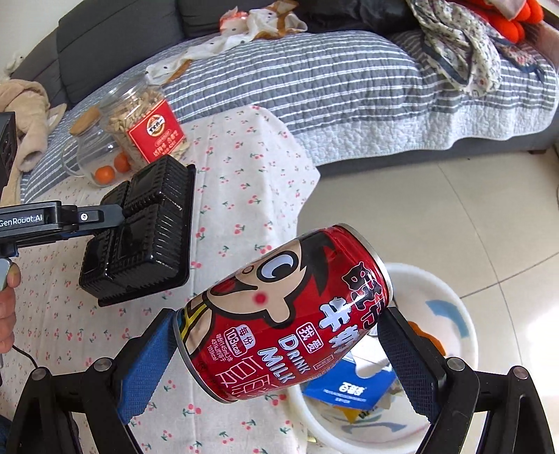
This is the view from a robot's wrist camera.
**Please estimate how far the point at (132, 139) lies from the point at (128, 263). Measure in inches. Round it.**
Somewhere around 9 in.

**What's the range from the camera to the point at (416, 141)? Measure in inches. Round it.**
Depth: 19 in.

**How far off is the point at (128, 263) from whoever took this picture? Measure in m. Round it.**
Depth: 0.14 m.

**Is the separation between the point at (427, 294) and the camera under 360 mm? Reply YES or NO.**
YES

